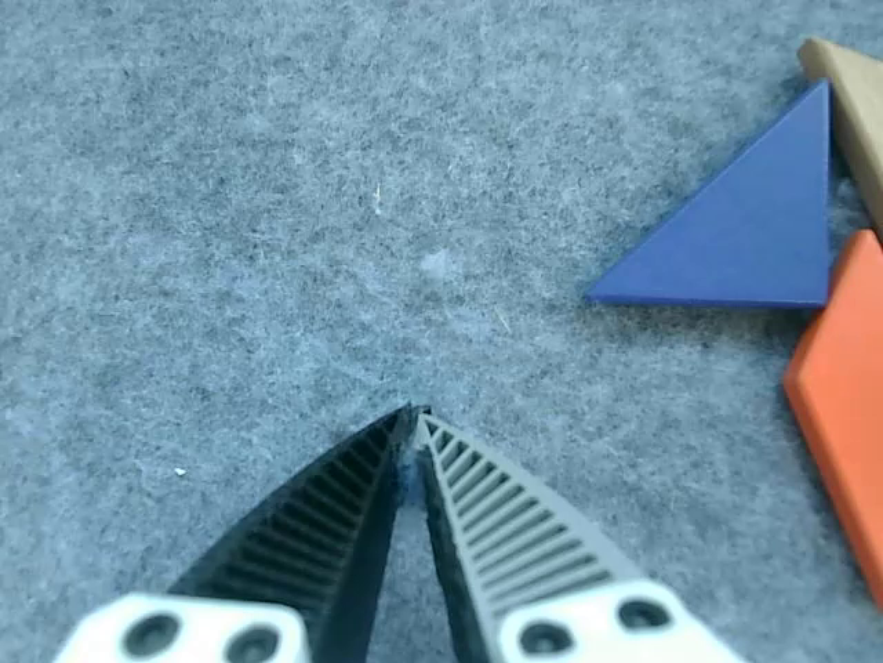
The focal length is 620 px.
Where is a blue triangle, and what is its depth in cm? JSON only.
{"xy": [747, 242], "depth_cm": 12.6}
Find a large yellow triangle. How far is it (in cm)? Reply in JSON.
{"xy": [853, 72], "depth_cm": 12.6}
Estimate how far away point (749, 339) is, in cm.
13.3
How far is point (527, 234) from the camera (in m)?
0.143
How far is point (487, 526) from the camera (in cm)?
9.5
